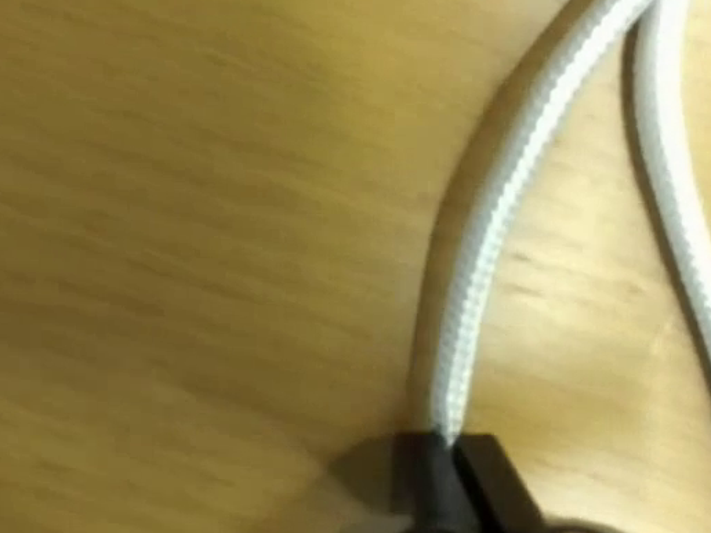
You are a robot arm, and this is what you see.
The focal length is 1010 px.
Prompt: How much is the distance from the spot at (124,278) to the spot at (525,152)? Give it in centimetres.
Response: Around 6.9cm.

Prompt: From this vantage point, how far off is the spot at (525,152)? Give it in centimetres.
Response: Around 16.8cm.

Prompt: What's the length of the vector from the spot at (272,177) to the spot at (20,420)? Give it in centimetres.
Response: Around 6.1cm.

